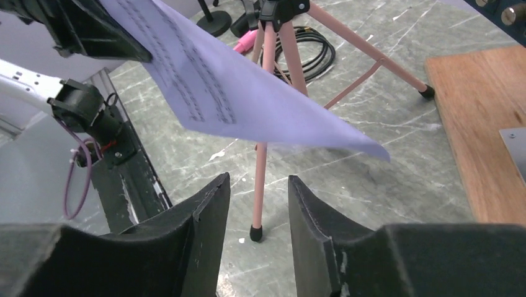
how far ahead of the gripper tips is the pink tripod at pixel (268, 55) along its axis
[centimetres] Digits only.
19.1
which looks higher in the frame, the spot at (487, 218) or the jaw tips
the jaw tips
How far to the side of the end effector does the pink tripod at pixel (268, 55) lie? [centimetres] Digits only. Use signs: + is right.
+0.5
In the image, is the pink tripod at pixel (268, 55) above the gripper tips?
yes
